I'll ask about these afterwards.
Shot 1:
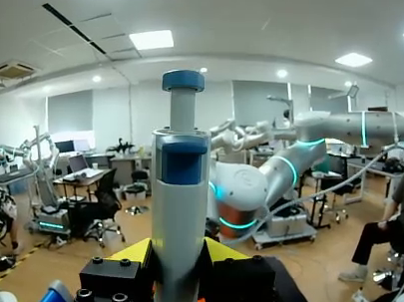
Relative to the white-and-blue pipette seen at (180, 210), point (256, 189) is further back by 1 ft.
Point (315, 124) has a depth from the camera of 2 ft.
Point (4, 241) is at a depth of 5 ft.
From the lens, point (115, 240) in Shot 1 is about 7 ft away.
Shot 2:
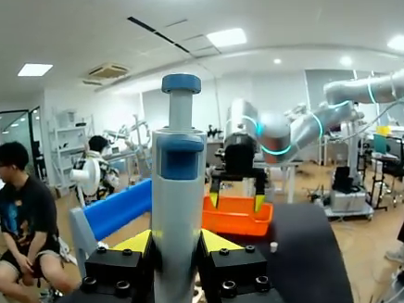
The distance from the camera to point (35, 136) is 13 ft.
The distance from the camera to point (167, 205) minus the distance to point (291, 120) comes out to -6 ft.
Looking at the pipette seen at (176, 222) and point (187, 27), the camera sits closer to the pipette seen at (176, 222).
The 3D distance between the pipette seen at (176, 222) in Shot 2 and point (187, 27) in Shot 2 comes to 10 ft.
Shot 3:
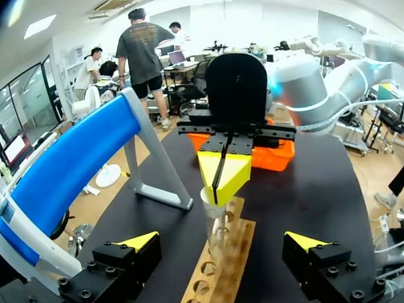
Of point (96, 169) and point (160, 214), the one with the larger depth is point (160, 214).
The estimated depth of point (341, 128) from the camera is 5 ft.
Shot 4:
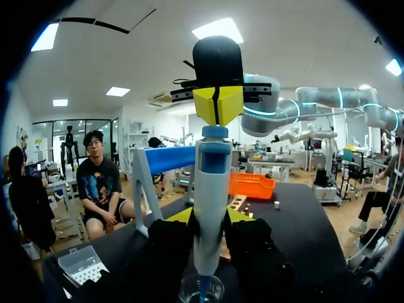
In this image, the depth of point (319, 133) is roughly 5 ft.
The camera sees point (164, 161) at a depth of 1 ft.
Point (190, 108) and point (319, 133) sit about 16 ft from each other.
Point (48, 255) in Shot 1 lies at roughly 5 ft from the camera.
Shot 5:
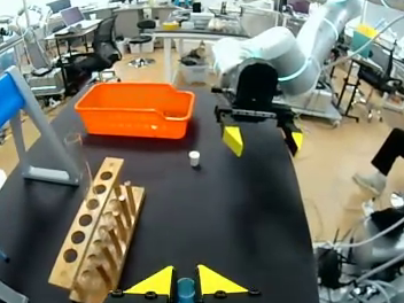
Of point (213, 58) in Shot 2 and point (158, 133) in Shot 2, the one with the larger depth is point (213, 58) in Shot 2.
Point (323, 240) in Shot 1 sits 7 ft from the camera.
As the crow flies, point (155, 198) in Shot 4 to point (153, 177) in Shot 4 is 7 ft.
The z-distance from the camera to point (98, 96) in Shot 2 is 16 ft.
